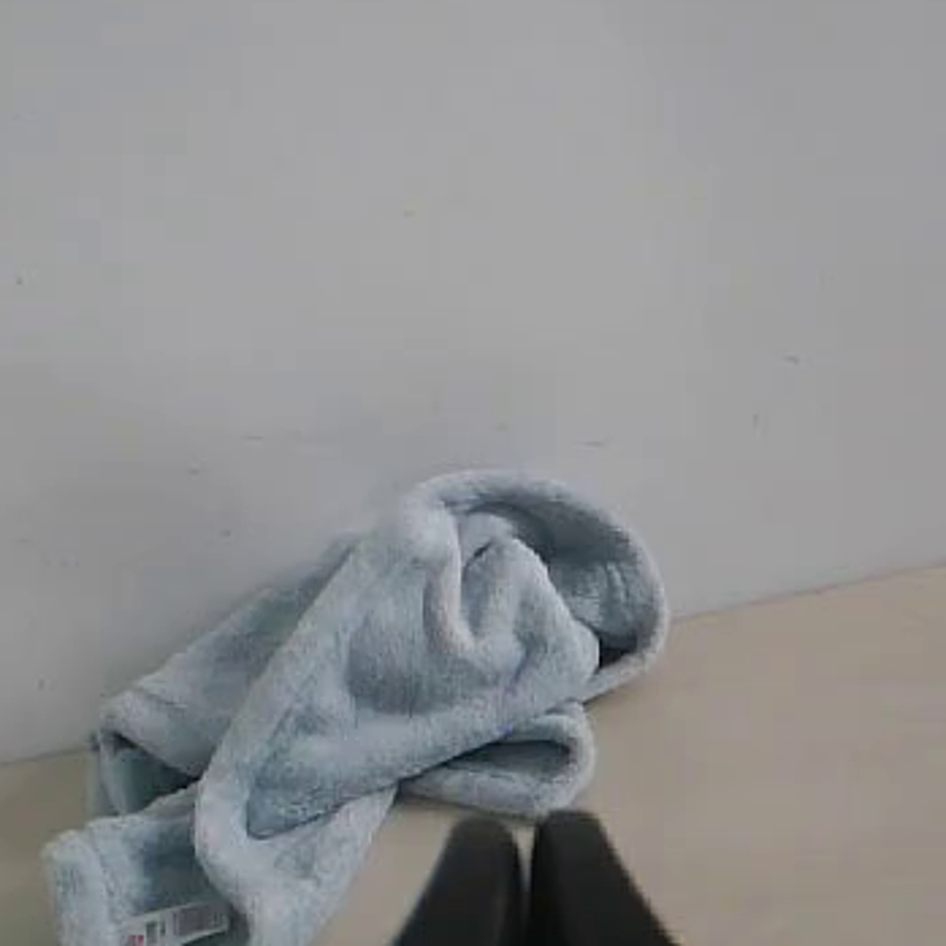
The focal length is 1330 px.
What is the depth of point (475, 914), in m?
0.096
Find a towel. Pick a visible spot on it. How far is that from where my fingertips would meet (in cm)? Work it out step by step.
Where the fingertips would meet: pixel (523, 907), depth ≈ 12.0 cm
Towel: pixel (361, 706), depth ≈ 61.2 cm
Forward = object depth - fingertip depth = 61.2 - 12.0 = 49.2 cm
Right of the fingertips ≈ -7.7 cm
Down from the fingertips ≈ 3.9 cm
Straight-line distance = sqrt(forward^2 + right^2 + down^2) = sqrt(49.2^2 + (-7.7)^2 + 3.9^2) = 50.0 cm
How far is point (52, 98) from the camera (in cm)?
63.3
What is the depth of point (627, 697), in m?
0.649
